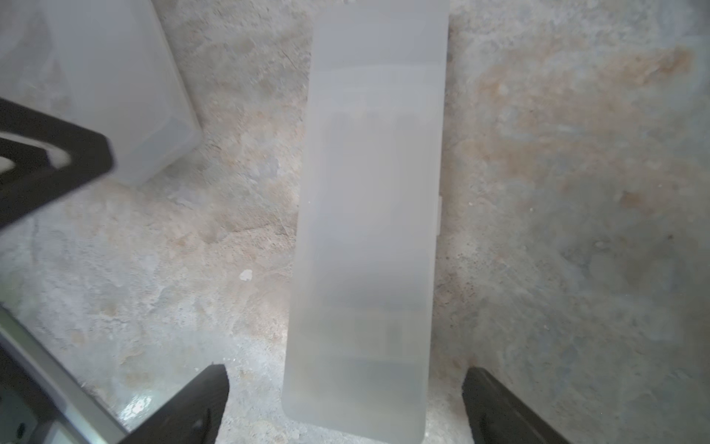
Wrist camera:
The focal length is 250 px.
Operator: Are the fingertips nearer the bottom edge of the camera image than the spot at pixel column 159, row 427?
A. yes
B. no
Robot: B.
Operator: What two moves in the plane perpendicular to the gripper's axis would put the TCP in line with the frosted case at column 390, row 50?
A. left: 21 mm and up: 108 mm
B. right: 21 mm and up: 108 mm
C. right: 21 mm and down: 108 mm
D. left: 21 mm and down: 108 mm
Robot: B.
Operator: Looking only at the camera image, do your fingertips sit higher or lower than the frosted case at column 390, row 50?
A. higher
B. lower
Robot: B.
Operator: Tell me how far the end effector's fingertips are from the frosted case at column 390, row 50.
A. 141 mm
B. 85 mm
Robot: A.
